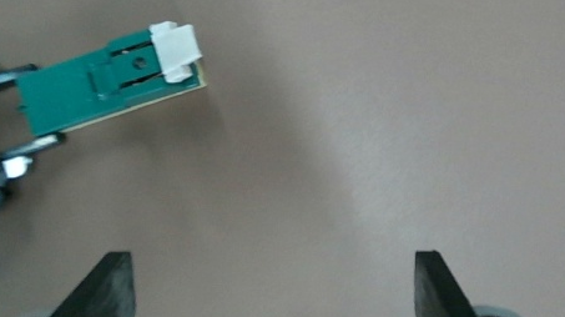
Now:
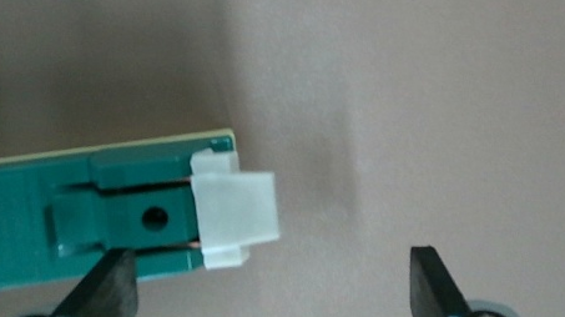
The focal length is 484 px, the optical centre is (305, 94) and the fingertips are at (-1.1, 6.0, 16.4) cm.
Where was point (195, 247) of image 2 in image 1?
[163, 75]
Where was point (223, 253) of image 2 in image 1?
[174, 71]
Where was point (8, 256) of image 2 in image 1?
[76, 103]
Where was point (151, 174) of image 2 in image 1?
[133, 40]
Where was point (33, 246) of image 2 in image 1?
[87, 97]
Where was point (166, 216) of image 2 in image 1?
[145, 61]
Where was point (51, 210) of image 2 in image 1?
[92, 76]
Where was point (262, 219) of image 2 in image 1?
[189, 47]
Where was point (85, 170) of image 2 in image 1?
[105, 52]
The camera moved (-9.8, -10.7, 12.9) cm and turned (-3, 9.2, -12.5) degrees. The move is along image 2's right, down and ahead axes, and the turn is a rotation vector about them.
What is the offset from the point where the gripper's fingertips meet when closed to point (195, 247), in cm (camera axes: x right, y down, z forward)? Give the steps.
In image 1: (163, 75)
Lens distortion: small
Corrected for the turn = (163, 75) rotated by (3, -9.2, 12.5) degrees = (84, 6)
Parallax in y = 6 − 247 = -241 px
Pixels from centre = 6 − 94 = -88 px
Depth = (focal length × move down − pixels from centre × move ahead) ÷ parallax = (484 × (-10.7) − (-88) × 12.9) ÷ (-241) = (-5178.8 − (-1135.2)) ÷ (-241) = -4043.6 ÷ (-241) = 16.8 cm
Right of the camera = (x − centre x) × depth ÷ focal length = (195 − 305) × 16.8 ÷ 484 = -3.8 cm
Down from the camera = (y − centre y) × depth ÷ focal length = (247 − 94) × 16.8 ÷ 484 = 5.3 cm
From the fingertips = (right, down, depth) − fingertips = (-3.8, 5.3, 16.8) − (-1.1, 6.0, 16.4) = (-2.7, -0.7, 0.4) cm
If I closed now, would that point be between the fingertips? maybe
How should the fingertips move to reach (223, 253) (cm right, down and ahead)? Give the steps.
In image 1: (174, 71)
Lens distortion: small
Corrected for the turn = (174, 71) rotated by (3, -9.2, 12.5) degrees = (97, 5)
Parallax in y = 5 − 253 = -248 px
Pixels from centre = 5 − 94 = -89 px
Depth = (focal length × move down − pixels from centre × move ahead) ÷ parallax = (484 × (-10.7) − (-89) × 12.9) ÷ (-248) = (-5178.8 − (-1148.1)) ÷ (-248) = -4030.7 ÷ (-248) = 16.3 cm
Right of the camera = (x − centre x) × depth ÷ focal length = (223 − 305) × 16.3 ÷ 484 = -2.8 cm
Down from the camera = (y − centre y) × depth ÷ focal length = (253 − 94) × 16.3 ÷ 484 = 5.4 cm
From the fingertips = (right, down, depth) − fingertips = (-2.8, 5.4, 16.3) − (-1.1, 6.0, 16.4) = (-1.7, -0.6, -0.1) cm
If I closed now, would that point be between the fingertips? yes
